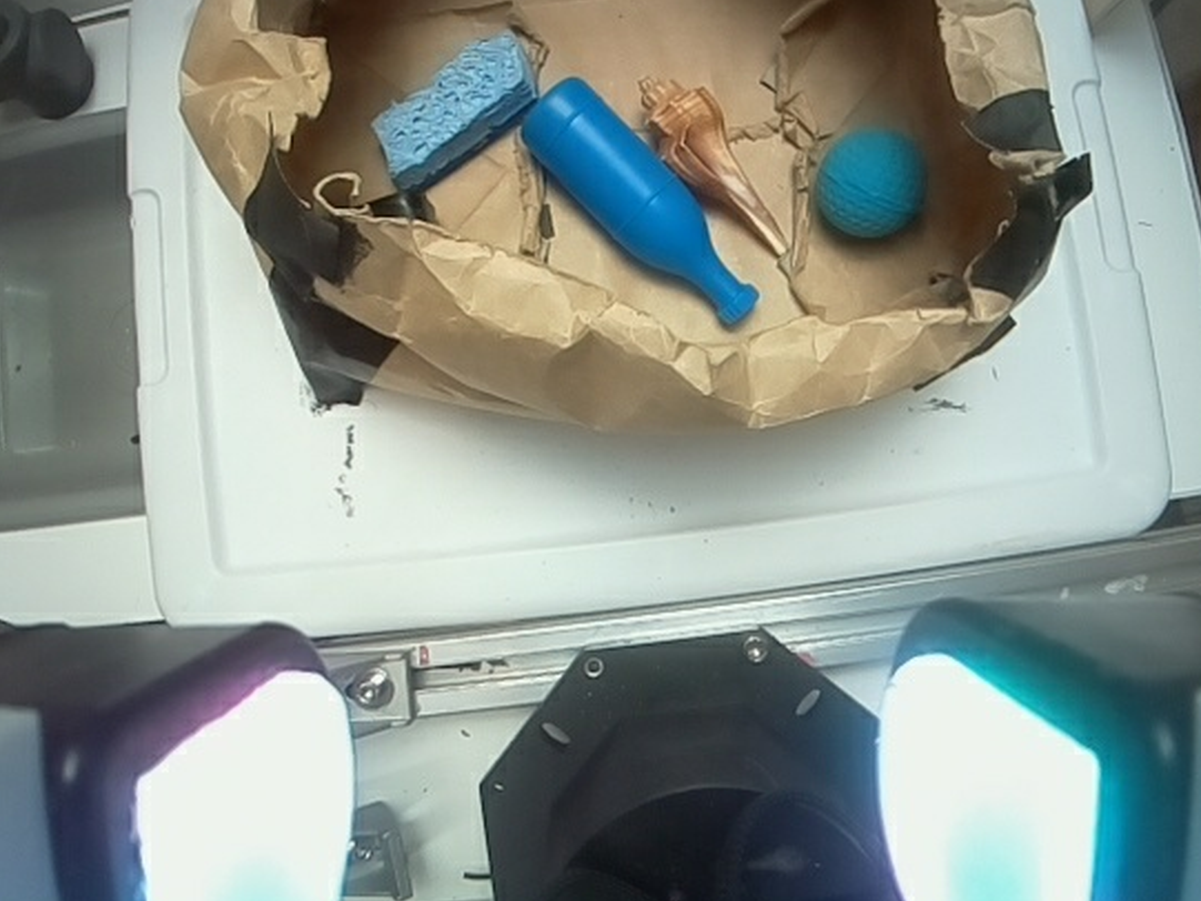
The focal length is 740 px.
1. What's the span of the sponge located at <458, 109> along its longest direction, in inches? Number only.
2.7
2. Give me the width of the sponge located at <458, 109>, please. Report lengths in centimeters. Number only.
3.1
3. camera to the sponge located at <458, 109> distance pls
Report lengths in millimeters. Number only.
275
